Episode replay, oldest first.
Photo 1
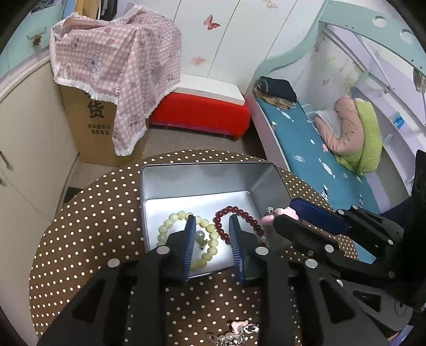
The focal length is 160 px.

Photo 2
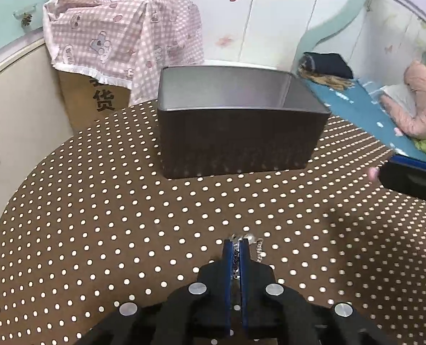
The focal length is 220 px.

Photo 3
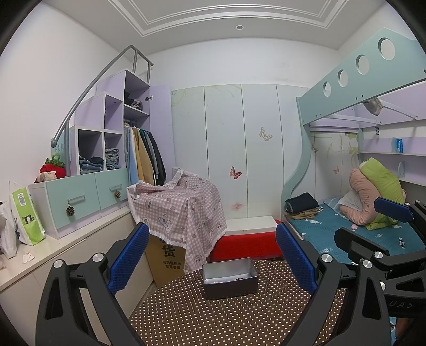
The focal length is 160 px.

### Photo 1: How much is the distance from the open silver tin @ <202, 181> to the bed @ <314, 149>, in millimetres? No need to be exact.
1113 mm

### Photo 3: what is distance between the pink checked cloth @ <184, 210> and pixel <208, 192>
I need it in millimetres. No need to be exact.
476 mm

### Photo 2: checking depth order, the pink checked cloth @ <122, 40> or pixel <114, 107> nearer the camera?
the pink checked cloth @ <122, 40>

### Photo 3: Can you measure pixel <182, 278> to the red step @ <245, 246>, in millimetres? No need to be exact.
1100 mm

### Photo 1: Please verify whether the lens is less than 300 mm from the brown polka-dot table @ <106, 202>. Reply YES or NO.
YES

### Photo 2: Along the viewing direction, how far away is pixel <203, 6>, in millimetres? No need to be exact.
1132 mm

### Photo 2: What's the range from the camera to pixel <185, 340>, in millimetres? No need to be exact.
53 mm

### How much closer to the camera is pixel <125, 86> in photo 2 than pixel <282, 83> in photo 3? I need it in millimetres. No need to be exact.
854 mm

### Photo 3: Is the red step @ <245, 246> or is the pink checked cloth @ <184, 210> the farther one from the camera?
the red step

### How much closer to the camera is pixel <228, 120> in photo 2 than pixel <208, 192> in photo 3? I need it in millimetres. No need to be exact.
1290 mm

